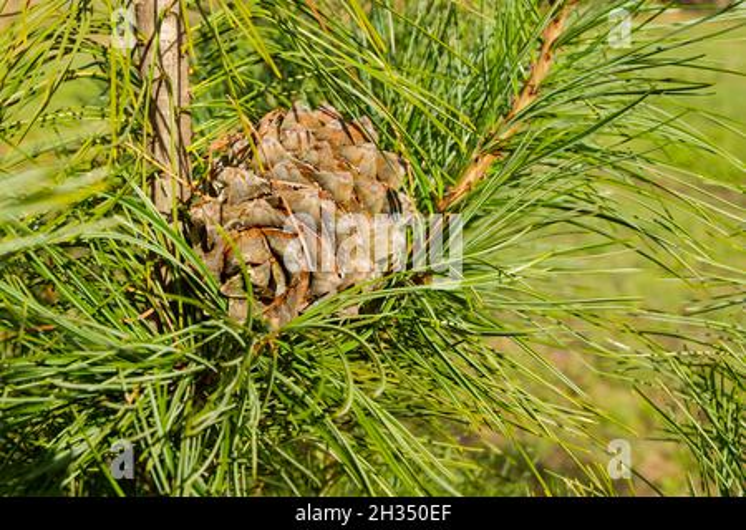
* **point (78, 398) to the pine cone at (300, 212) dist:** 3.6 in
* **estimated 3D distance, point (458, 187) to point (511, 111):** 1.5 in
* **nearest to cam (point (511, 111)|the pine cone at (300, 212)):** the pine cone at (300, 212)
